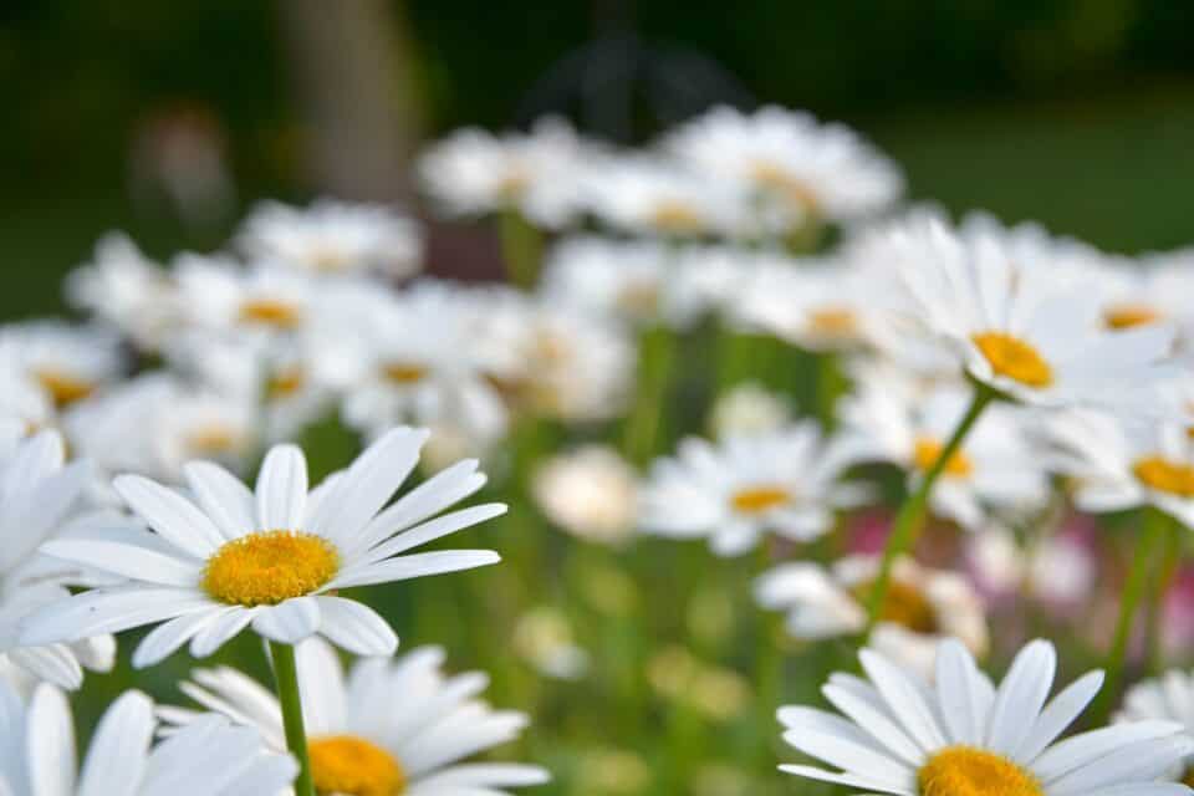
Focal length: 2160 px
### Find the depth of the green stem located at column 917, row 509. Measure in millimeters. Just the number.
393

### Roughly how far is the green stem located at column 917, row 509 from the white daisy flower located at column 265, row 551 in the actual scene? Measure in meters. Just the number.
0.12

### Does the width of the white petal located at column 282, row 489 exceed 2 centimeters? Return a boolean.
false

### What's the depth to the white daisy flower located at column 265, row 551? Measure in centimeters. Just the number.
33

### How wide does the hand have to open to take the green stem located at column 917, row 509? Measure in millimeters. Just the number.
4

